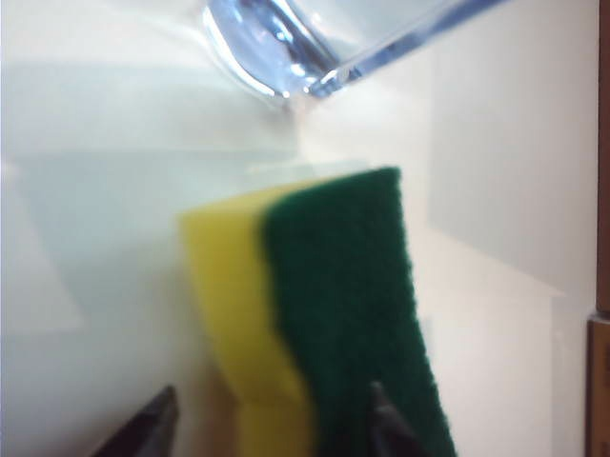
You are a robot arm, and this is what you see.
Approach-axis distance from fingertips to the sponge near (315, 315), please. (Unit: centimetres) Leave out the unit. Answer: 3.4
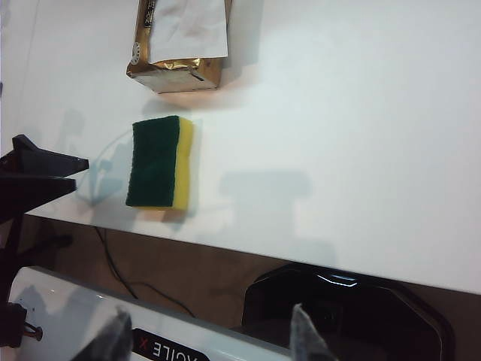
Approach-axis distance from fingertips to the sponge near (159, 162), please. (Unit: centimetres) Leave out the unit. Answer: 27.2
